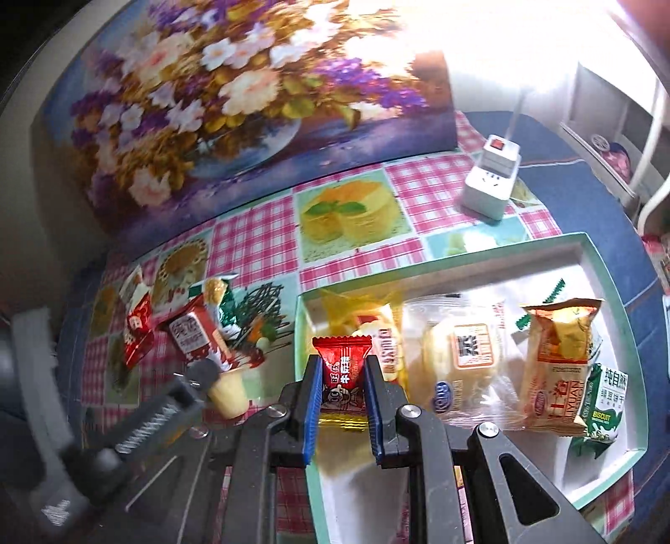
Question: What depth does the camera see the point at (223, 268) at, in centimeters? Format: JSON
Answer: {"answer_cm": 28.8}

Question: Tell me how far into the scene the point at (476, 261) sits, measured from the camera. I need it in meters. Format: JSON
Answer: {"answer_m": 0.193}

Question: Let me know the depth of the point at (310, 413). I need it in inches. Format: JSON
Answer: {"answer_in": 3.1}

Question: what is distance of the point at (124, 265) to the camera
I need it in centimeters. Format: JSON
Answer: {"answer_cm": 38.1}

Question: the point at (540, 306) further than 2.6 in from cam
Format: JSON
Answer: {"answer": true}

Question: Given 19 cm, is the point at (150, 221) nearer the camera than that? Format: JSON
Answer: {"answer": false}

